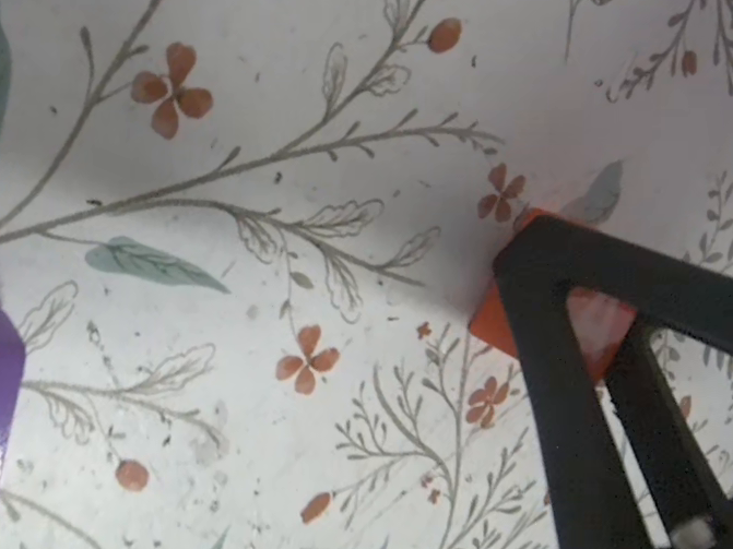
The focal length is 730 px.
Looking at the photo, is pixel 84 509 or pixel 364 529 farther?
pixel 364 529

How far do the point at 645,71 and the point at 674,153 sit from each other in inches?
1.02

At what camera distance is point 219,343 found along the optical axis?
14.1cm

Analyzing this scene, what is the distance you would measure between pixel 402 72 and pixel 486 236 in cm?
4.6

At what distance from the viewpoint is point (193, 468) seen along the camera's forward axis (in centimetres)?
14.7

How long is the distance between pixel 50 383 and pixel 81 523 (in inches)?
1.19

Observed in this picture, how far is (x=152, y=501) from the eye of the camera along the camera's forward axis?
0.470 feet

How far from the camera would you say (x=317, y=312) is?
155 mm

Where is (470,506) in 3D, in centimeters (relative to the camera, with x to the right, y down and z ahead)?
(2.3, 5.6, 21.0)

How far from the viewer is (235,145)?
129 millimetres

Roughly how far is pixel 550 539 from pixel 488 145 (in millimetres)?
120

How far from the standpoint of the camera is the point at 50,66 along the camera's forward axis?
10.2 cm

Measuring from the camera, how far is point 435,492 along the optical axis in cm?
19.9

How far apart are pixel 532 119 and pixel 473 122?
0.02 m

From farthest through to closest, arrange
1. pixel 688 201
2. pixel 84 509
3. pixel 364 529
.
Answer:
pixel 688 201, pixel 364 529, pixel 84 509

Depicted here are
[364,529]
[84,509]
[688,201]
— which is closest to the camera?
[84,509]

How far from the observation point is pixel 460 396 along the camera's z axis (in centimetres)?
19.3

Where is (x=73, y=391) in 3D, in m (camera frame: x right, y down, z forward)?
(-0.052, 0.020, 0.123)

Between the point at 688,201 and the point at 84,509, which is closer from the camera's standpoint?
the point at 84,509

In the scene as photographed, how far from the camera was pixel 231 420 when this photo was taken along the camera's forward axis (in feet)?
0.49

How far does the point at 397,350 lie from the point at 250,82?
0.231 ft

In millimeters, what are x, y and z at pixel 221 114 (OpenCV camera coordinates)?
(-25, -26, 125)

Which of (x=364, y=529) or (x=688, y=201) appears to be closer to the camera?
(x=364, y=529)
